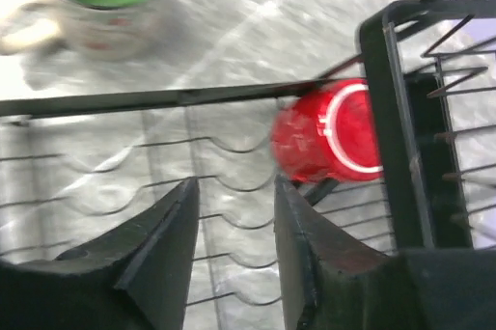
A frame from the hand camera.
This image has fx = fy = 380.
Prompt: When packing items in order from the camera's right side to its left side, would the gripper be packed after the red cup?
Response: yes

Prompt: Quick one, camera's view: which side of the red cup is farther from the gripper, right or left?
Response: right

